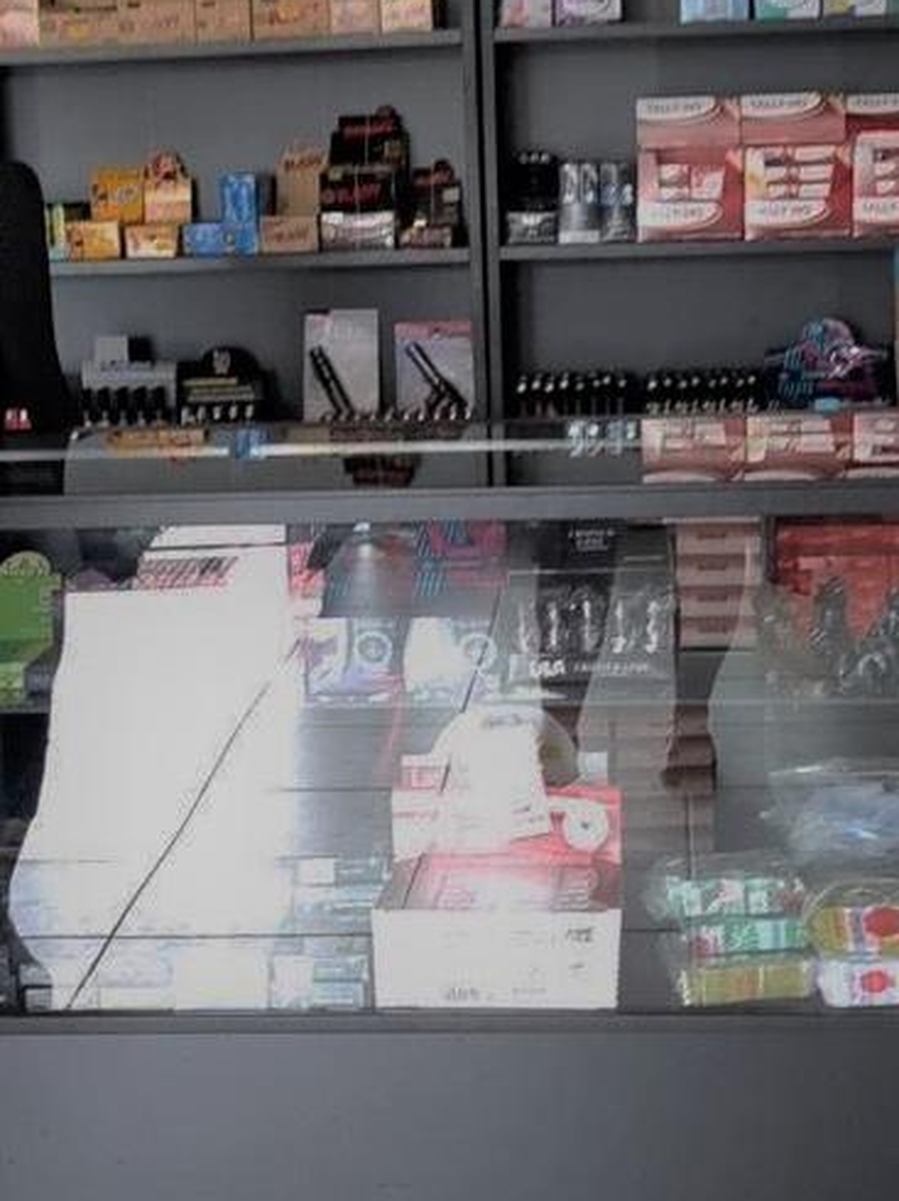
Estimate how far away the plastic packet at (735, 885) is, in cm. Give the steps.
Endpoints: (645, 896), (803, 882)
Real span ≈ 15.5 cm
Span in pixels = √((803 - 645)² + (896 - 882)²) = 159 px
Focal length ≈ 2330 px
Depth = focal length × real span / span in pixels = 2330 × 15.5 / 159 = 227.1 cm
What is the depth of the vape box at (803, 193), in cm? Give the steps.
Endpoints: (743, 193), (850, 193)
Real span ≈ 18.7 cm
Span in pixels = 850 - 743 = 107 px
Depth = focal length × real span / span in pixels = 2330 × 18.7 / 107 = 407.2 cm
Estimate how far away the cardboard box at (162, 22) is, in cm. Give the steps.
Endpoints: (121, 26), (194, 20)
Real span ≈ 13.2 cm
Span in pixels = √((194 - 121)² + (26 - 20)²) = 73 px
Depth = focal length × real span / span in pixels = 2330 × 13.2 / 73 = 421.3 cm
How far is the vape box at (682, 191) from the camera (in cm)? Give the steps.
Endpoints: (636, 196), (742, 196)
Real span ≈ 18.8 cm
Span in pixels = 742 - 636 = 106 px
Depth = focal length × real span / span in pixels = 2330 × 18.8 / 106 = 413.2 cm
